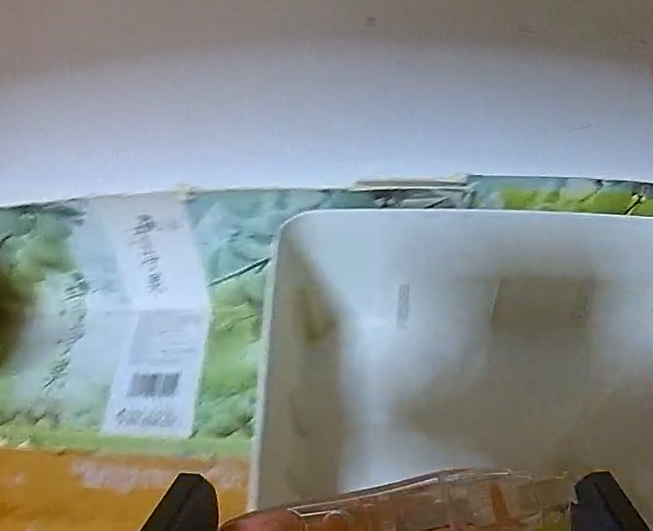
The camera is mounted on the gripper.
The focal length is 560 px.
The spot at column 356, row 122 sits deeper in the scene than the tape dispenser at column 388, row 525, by 0.174m.
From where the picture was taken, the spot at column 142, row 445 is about 0.298m away.
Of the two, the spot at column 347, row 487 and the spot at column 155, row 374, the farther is the spot at column 155, row 374.
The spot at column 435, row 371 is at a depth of 0.322m.
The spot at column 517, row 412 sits 0.299m from the camera.
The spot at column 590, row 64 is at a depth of 0.244m.
